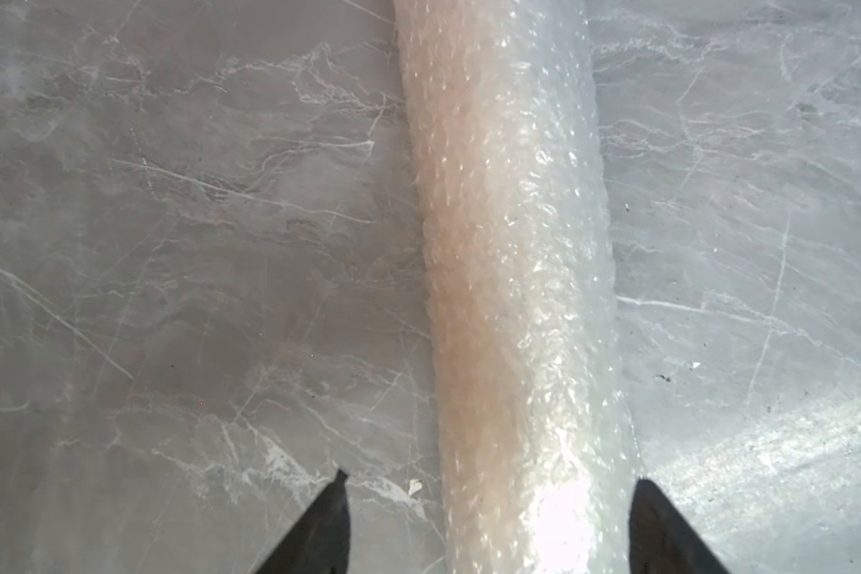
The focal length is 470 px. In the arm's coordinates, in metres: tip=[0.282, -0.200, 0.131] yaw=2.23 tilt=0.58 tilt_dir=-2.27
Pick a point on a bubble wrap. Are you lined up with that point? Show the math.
Bubble wrap: at (511, 235)
Going straight down, the gripper lands at: (521, 426)
Error right in the image ≈ -0.003 m
Error up in the image ≈ 0.058 m
Image right, in the arm's axes = (cos(yaw), sin(yaw)) = (cos(2.23), sin(2.23)) = (-0.612, 0.790)
Image up, in the arm's axes = (-sin(yaw), cos(yaw)) = (-0.790, -0.612)
Move = error right * image right + error up * image up = -0.003 * (-0.612, 0.790) + 0.058 * (-0.790, -0.612) = (-0.044, -0.038) m
Target = tip + move = (0.282, -0.200) + (-0.044, -0.038) = (0.238, -0.238) m
Length of the move = sqrt((-0.044)^2 + (-0.038)^2) = 0.058 m
Lined up (within 0.02 m)? 0.058 >= 0.02, so no
